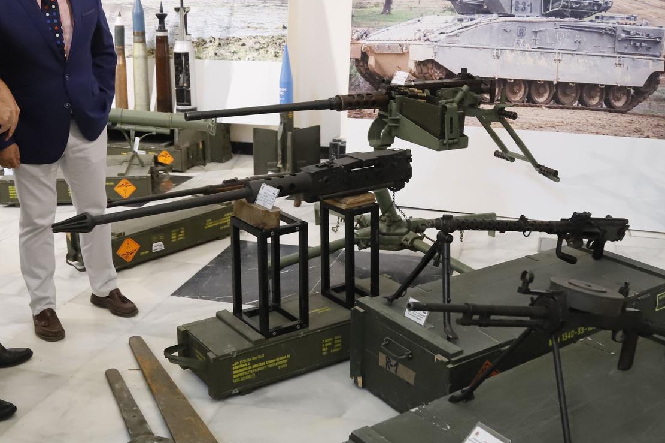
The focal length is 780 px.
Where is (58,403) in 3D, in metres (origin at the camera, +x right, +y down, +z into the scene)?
(-1.06, 0.70, 3.13)

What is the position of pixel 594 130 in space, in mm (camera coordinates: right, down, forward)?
(1733, -602, 5053)

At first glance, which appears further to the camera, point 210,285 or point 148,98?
point 148,98

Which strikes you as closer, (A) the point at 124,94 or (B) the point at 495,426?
(B) the point at 495,426

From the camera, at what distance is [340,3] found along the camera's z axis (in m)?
6.34

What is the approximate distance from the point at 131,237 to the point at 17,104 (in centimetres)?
132

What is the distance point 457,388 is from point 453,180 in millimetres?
2860

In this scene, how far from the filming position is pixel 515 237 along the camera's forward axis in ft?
16.1

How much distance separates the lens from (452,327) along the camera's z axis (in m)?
2.78

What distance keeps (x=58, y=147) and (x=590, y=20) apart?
11.4 ft

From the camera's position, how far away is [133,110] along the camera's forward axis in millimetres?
5686

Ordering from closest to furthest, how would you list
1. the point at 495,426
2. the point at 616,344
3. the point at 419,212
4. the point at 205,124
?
the point at 495,426 → the point at 616,344 → the point at 419,212 → the point at 205,124

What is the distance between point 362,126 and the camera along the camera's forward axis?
553cm

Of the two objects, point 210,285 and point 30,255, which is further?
point 210,285

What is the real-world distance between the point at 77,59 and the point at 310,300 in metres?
1.48

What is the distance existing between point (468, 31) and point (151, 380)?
3.26 meters

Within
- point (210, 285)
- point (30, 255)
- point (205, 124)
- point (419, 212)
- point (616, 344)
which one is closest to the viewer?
point (616, 344)

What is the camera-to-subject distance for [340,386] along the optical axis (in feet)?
10.5

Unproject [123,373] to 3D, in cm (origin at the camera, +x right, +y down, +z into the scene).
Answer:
(-87, 63, 334)

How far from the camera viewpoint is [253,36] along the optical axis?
6395 millimetres

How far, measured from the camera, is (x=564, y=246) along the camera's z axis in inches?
156

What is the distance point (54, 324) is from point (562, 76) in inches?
136

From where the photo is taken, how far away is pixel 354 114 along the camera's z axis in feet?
18.1
